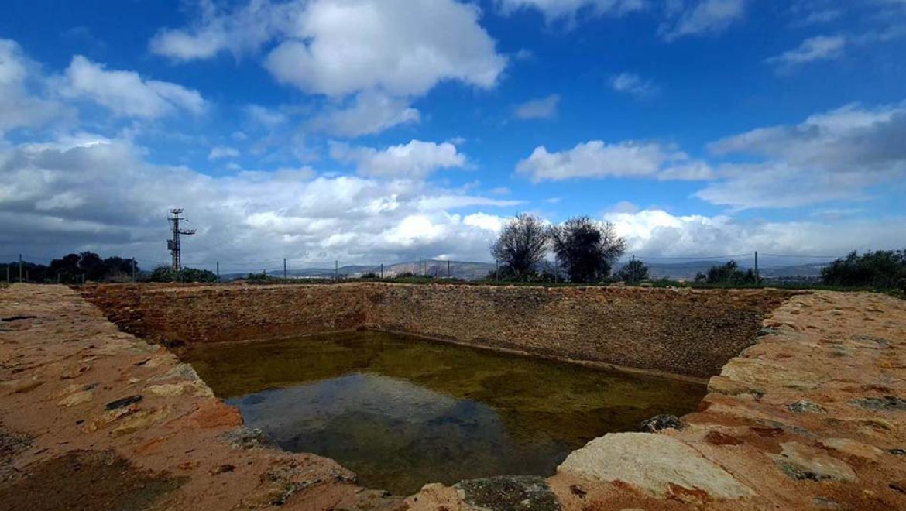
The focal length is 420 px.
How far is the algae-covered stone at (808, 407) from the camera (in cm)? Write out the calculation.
Endpoints: (787, 407), (824, 407)
Actual size ≈ 33.2 cm
Apparent size = 824 - 787 = 37 px
Distance from the camera = focal length * actual size / apparent size = 420 * 33.2 / 37 = 376.9 cm
